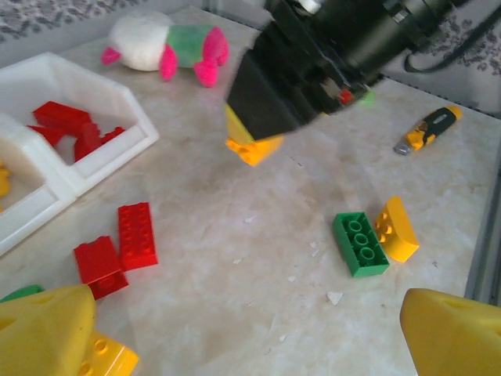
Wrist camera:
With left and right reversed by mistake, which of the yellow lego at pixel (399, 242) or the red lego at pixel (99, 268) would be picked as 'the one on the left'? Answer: the yellow lego
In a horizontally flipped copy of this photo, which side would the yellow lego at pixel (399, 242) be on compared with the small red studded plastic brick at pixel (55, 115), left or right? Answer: left
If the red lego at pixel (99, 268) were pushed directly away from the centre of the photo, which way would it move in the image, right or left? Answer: left
